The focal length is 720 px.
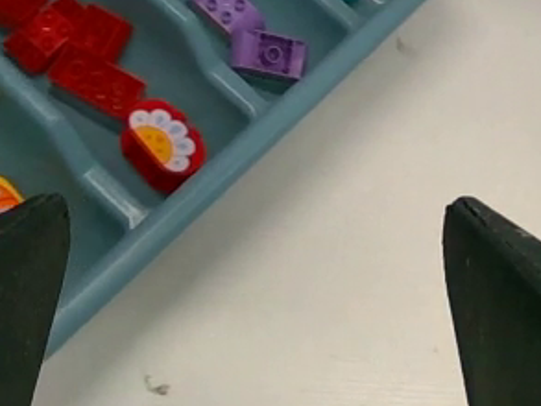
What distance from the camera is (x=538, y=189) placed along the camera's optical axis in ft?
1.988

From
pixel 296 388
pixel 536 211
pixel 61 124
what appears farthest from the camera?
pixel 536 211

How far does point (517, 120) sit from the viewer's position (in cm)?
63.1

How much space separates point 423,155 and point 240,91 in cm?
17.3

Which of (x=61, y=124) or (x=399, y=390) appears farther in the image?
(x=399, y=390)

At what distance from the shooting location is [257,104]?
1.658 feet

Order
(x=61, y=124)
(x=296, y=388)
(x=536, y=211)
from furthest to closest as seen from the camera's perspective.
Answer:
(x=536, y=211) → (x=296, y=388) → (x=61, y=124)

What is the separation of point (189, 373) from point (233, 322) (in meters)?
0.045

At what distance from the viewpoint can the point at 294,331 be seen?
0.508m

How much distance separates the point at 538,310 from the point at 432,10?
608mm

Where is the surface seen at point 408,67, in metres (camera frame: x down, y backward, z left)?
(-0.119, -0.624, -0.122)

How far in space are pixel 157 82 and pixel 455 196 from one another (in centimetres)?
25.3

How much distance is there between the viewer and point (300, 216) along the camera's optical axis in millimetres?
543

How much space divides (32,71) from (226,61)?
5.78 inches

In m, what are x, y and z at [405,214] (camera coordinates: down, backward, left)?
(0.008, -0.565, -0.105)

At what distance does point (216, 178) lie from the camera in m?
0.435

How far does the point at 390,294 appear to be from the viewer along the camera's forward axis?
0.536 metres

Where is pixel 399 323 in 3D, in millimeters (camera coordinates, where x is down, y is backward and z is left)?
(86, -529, -93)

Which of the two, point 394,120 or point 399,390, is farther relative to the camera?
point 394,120

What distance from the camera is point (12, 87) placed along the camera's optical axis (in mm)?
441

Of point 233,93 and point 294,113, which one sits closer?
point 294,113

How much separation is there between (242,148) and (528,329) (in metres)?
0.357

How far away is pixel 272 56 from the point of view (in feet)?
1.830
